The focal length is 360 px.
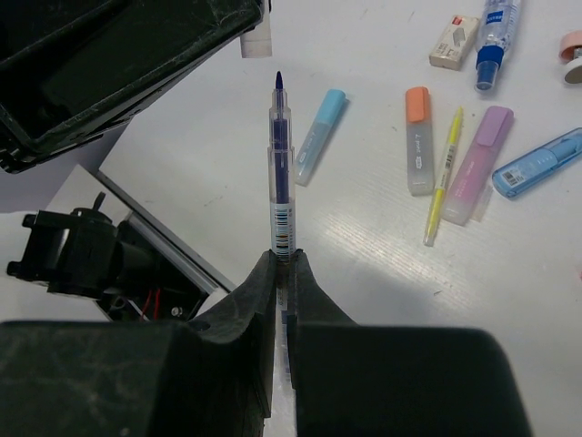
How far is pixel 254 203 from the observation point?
43.0cm

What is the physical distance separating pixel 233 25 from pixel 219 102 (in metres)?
0.439

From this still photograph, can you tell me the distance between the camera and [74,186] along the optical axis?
1.968ft

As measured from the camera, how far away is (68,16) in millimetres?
102

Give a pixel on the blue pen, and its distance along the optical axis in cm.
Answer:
[279, 164], 12.7 cm

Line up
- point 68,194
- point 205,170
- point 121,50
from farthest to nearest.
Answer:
point 68,194 > point 205,170 > point 121,50

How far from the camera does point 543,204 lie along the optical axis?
0.297 meters

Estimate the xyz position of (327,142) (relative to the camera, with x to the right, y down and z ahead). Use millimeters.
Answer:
(33, -85, 413)

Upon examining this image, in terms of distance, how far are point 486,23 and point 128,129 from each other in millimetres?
535

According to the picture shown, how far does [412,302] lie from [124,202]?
1.428 ft

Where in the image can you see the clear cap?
(257,41)

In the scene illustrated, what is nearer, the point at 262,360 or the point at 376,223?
the point at 262,360

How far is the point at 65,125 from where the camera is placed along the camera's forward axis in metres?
0.110

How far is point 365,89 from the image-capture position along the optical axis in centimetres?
41.5

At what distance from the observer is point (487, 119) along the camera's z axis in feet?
1.072

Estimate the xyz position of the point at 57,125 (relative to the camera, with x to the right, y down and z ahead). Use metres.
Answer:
(-0.075, -0.028, 0.110)

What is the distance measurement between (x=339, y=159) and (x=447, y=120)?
4.62 inches

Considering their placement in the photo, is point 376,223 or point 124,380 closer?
point 124,380

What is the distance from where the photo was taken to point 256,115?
47.8 cm
